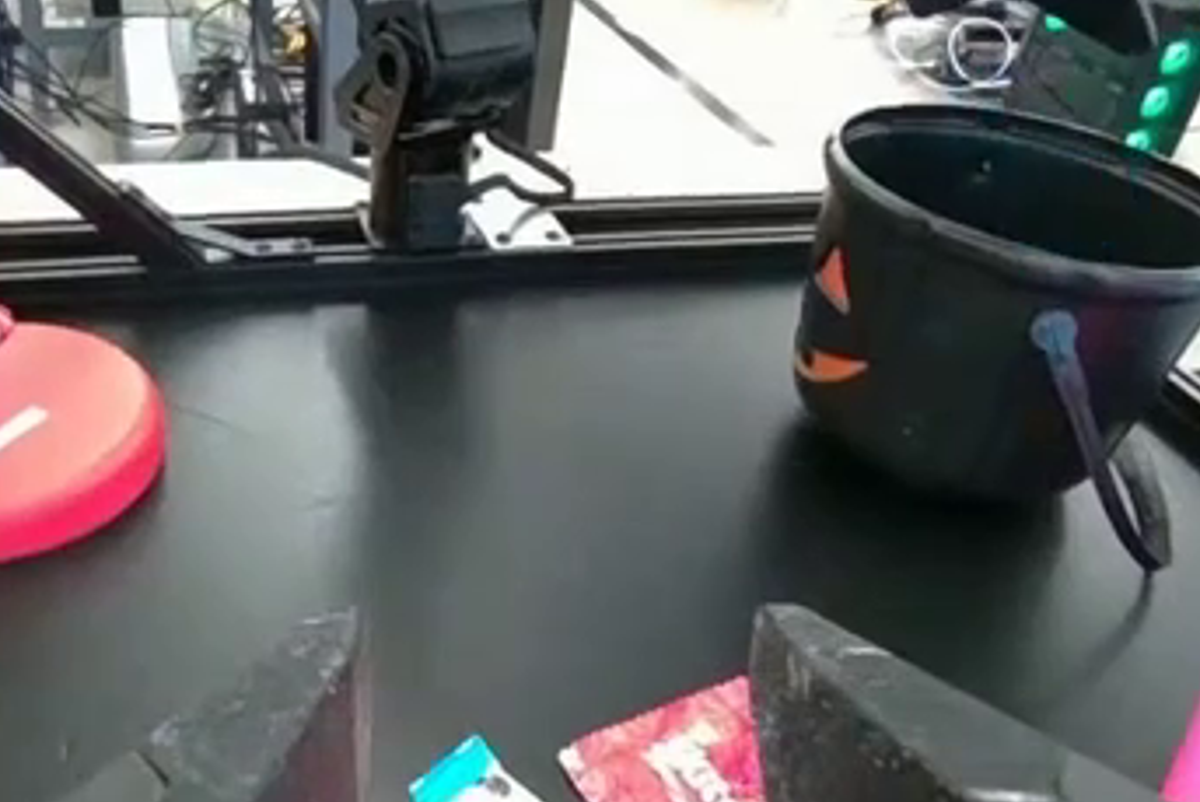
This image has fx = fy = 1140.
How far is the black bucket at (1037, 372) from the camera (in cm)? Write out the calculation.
Actual size ≈ 14.5 cm
Edges: (815, 261), (1171, 365)
Apparent size = √((1171 - 815)² + (365 - 261)²) = 371 px
Depth = focal length · actual size / apparent size = 1140 · 14.5 / 371 = 44.6 cm
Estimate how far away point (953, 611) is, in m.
0.465
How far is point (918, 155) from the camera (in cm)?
55.5
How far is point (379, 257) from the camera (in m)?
0.637
